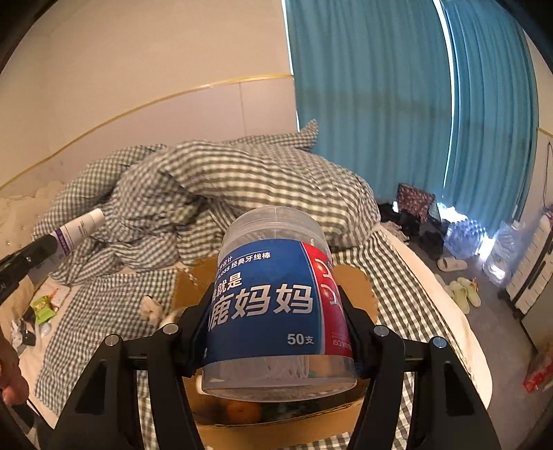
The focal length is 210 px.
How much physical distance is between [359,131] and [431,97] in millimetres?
848

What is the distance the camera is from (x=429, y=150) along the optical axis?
1.485m

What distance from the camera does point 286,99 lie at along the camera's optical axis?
1149 mm

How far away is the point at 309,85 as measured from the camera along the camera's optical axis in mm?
1149

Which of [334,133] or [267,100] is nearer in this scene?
[267,100]

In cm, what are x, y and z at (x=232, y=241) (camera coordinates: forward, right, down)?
(10.5, -2.2, 0.5)

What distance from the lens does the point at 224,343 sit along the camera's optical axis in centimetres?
6.8

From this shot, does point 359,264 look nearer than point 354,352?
No

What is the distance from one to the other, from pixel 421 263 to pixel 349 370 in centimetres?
52.9

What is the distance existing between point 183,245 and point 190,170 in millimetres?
247

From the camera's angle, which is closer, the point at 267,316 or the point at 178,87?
the point at 267,316

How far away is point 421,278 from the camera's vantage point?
16.36 inches

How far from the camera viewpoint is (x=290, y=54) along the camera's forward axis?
991mm

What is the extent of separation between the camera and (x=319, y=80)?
1.131m

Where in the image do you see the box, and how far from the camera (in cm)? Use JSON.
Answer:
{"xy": [356, 280], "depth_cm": 27.0}

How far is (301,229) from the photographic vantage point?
0.107 m

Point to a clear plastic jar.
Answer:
[277,298]

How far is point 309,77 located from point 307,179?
3.770 feet

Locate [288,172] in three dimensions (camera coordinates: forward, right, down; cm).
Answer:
(41.3, 2.3, -11.8)
